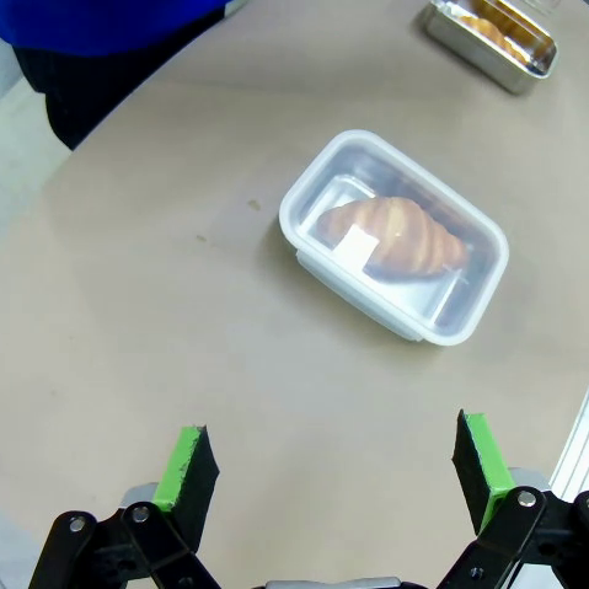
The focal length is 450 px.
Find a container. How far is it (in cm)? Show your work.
Location: (386, 235)
Opposite edges: (302, 174), (485, 308)
Size in pixels = √((485 - 302)² + (308 - 174)²) = 227 px
Physical size ≈ 19.4 cm
Distance = focal length × physical size / size in pixels = 450 × 19.4 / 227 = 38.5 cm
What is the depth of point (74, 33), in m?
0.334
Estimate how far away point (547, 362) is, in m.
0.437
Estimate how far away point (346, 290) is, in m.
0.389
